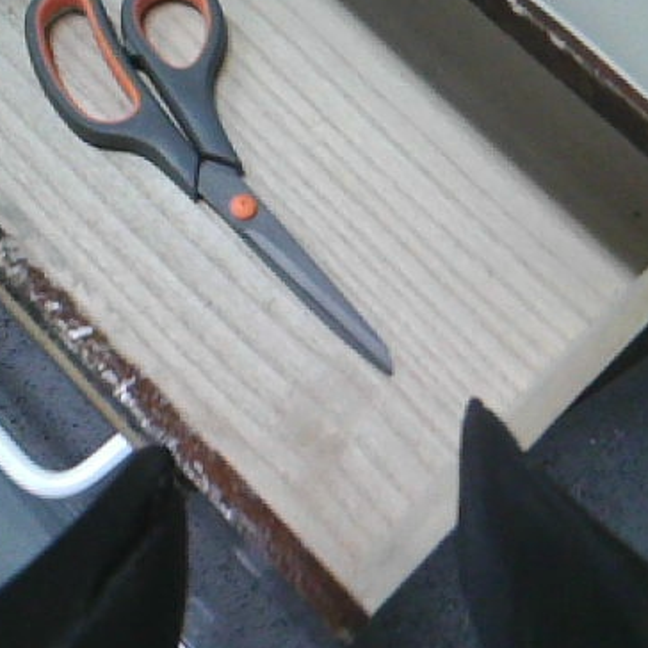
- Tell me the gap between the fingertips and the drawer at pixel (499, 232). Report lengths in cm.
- 23.3 cm
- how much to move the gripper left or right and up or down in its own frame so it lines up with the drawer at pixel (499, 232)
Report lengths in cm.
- right: 6.8 cm; down: 3.5 cm
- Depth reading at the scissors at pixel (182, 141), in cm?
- 32.8 cm
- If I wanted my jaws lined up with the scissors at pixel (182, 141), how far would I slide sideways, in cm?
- left: 5.2 cm
